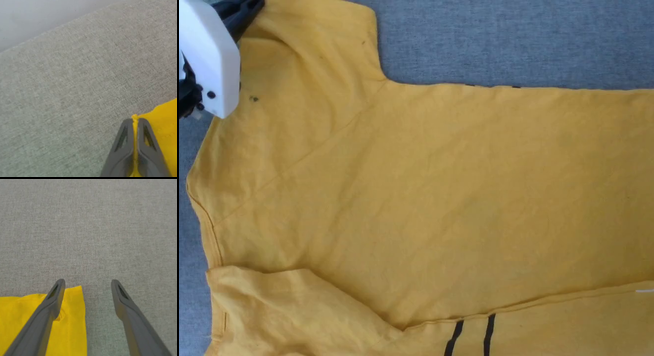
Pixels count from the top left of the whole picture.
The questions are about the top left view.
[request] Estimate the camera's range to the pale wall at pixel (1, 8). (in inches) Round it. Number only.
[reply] 9
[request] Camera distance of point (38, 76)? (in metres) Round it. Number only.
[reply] 0.14
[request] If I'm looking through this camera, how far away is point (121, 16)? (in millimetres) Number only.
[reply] 156
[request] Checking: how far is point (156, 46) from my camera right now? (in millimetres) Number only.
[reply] 127
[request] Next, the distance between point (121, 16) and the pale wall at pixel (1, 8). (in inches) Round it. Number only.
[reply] 6
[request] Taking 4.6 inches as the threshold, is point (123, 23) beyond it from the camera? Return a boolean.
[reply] true
